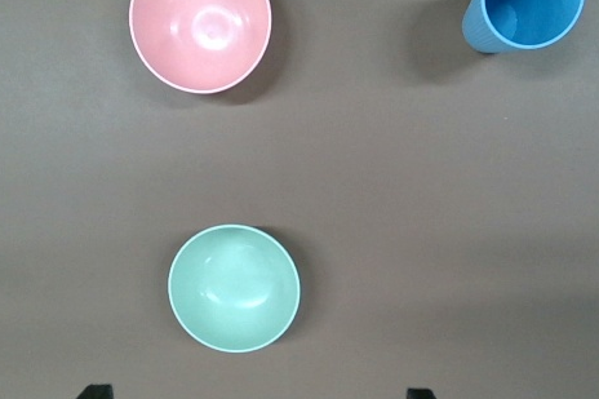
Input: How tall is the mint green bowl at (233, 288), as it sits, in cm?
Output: 3.9 cm
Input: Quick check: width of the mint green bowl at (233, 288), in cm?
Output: 13.7 cm
